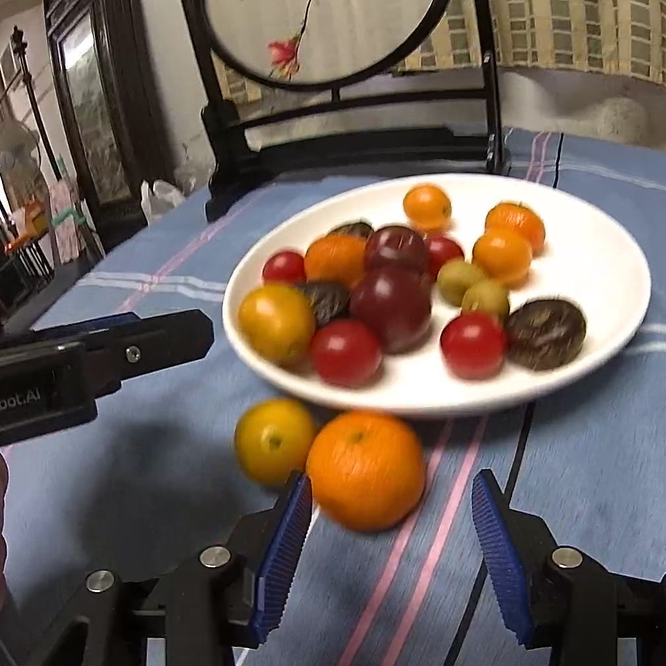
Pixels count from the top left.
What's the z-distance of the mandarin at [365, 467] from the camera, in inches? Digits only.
5

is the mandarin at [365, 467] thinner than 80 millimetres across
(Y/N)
Y

